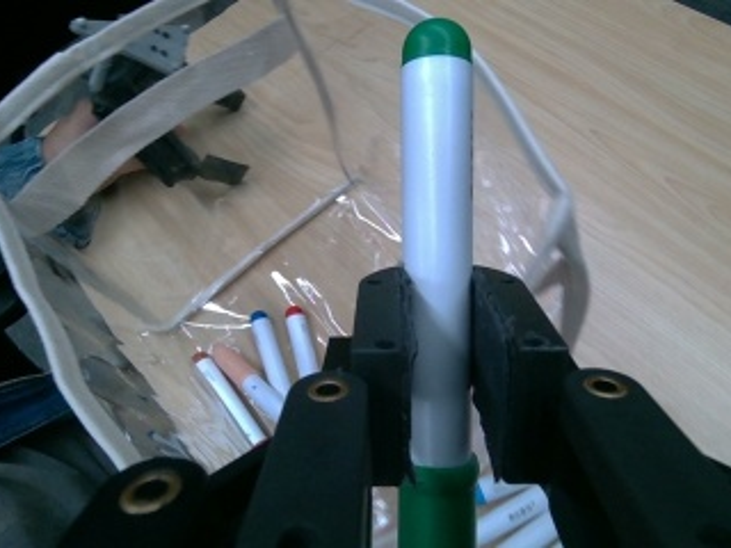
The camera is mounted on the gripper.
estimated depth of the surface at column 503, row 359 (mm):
76
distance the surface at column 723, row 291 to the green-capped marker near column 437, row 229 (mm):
345
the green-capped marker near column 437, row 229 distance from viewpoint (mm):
99
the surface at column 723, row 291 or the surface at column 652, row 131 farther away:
surface at column 652, row 131
